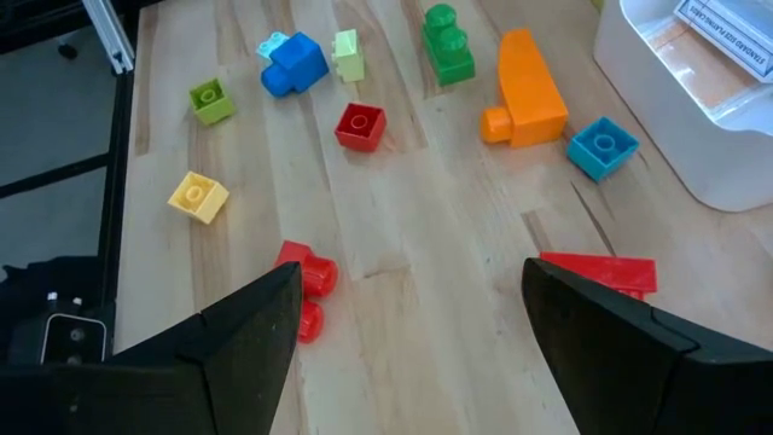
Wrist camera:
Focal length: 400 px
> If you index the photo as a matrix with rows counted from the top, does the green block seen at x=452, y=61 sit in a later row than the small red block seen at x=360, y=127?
No.
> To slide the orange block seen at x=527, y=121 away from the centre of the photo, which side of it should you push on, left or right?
Left.
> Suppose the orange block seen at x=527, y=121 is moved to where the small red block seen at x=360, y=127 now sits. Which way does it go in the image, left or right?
Left.
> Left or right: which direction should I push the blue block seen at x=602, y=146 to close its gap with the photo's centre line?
Left.
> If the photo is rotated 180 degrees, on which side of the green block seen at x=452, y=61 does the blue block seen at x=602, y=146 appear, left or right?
Left.
